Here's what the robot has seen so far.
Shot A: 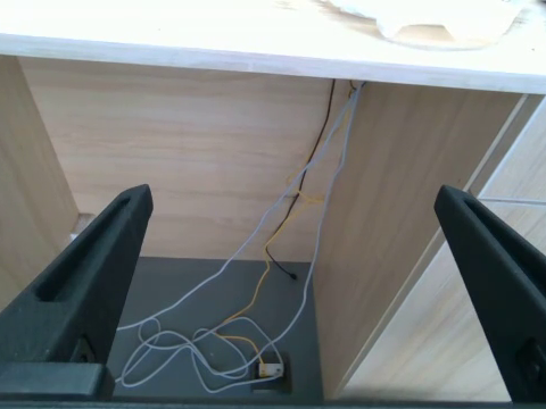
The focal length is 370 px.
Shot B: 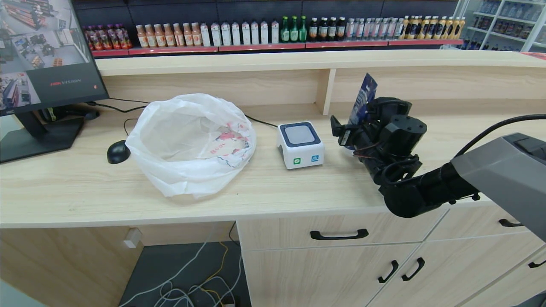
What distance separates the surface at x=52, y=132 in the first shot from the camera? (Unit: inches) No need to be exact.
38
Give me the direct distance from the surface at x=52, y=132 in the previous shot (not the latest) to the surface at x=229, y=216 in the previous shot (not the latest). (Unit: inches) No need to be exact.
20
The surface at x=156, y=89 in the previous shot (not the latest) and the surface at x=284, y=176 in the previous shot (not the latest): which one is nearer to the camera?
surface at x=156, y=89 in the previous shot (not the latest)
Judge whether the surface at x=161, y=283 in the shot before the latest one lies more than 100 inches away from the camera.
no
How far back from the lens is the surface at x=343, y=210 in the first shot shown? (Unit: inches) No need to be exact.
37
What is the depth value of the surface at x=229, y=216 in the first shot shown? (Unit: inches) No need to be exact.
46
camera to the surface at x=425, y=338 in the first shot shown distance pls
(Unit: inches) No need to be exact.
27
